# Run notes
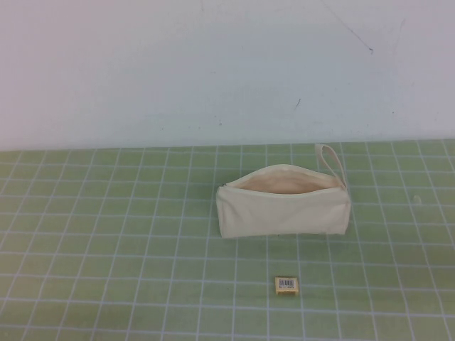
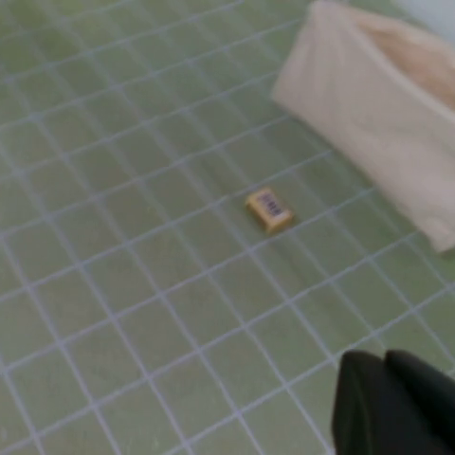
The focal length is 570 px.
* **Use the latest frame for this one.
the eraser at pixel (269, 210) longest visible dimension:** 35 mm.
